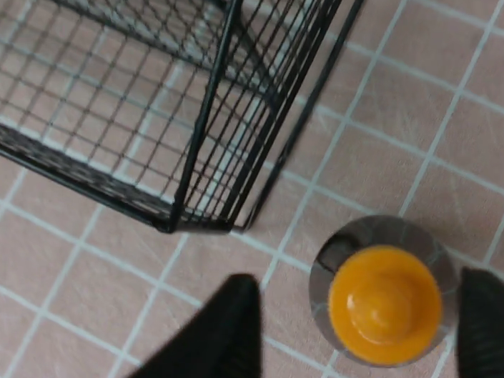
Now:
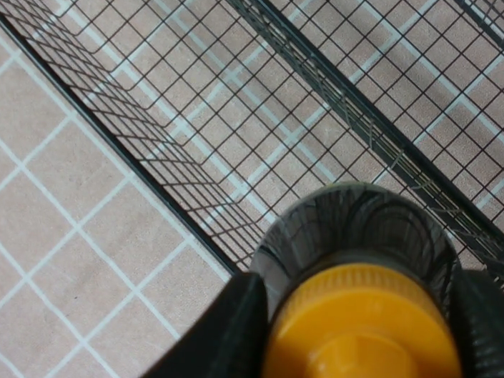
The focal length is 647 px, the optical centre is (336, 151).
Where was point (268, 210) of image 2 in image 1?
[72, 145]
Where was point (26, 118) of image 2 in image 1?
out of view
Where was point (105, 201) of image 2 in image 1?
out of view
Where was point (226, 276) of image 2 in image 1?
[51, 223]
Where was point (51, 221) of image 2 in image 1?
out of view
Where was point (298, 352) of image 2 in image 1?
moved
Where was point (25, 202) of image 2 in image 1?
out of view
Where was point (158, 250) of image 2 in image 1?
out of view
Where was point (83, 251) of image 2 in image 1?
out of view
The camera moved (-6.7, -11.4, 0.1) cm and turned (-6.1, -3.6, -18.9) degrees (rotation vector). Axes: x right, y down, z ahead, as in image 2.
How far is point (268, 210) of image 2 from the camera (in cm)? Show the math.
Same point in image 1: (72, 145)
Lens distortion: small
With the camera's turn undone = (72, 145) rotated by (6.1, 3.6, 18.9) degrees = (142, 0)
Parallax in y = 0 - 210 = -210 px
Pixels from centre = 0 - 151 = -151 px
Depth = (focal length · move down - pixels from centre · move ahead) / parallax = (647 · (-11.4) - (-151) · 0.1) / (-210) = (-7375.8 - (-15.1)) / (-210) = -7360.7 / (-210) = 35.1 cm
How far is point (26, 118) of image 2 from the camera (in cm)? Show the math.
Same point in image 1: out of view, so can't triangulate
Estimated depth ≈ 37.4 cm
